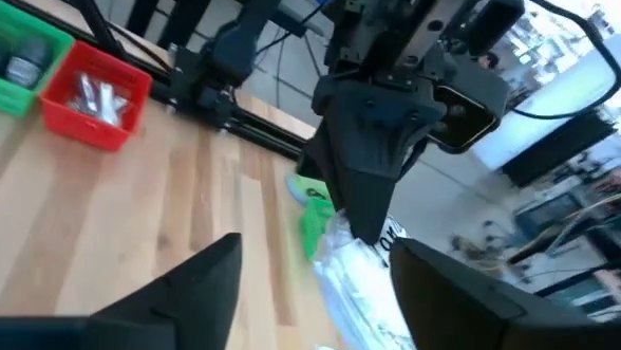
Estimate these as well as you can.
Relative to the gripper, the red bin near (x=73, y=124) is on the left.
